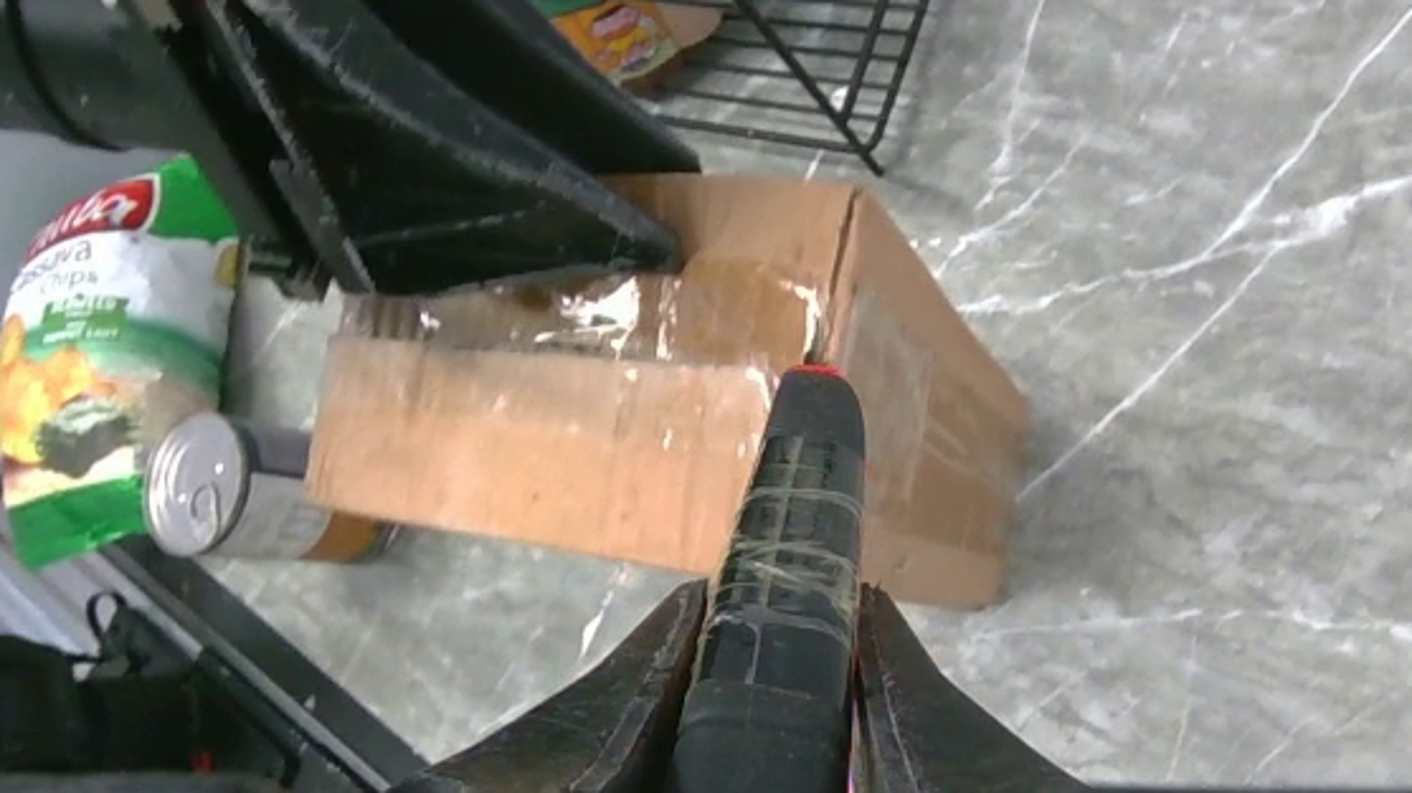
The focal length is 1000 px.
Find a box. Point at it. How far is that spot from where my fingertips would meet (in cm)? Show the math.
Where the fingertips would meet: pixel (779, 612), depth ≈ 14.9 cm
Box: pixel (584, 419), depth ≈ 26.2 cm
Forward = object depth - fingertip depth = 26.2 - 14.9 = 11.3 cm
Right of the fingertips ≈ -5.5 cm
Down from the fingertips ≈ -3.7 cm
Total distance = √(forward² + right² + down²) = √(11.3² + (-5.5)² + (-3.7)²) = 13.1 cm
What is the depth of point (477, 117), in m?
0.222
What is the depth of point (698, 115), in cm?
53.1
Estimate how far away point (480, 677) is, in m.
0.544
